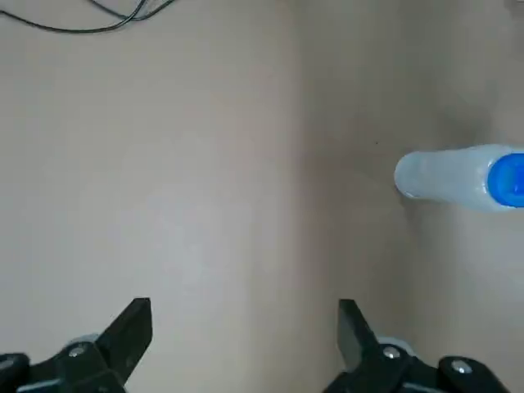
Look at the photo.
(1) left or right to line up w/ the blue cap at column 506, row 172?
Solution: right
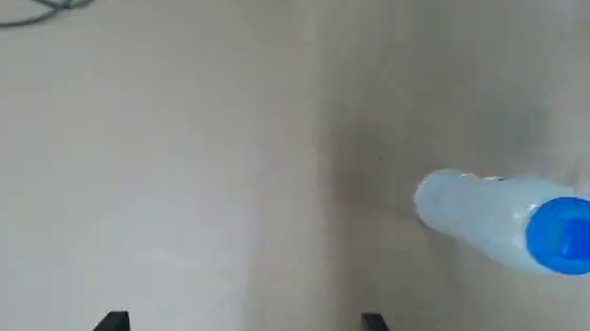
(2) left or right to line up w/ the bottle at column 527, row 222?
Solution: right
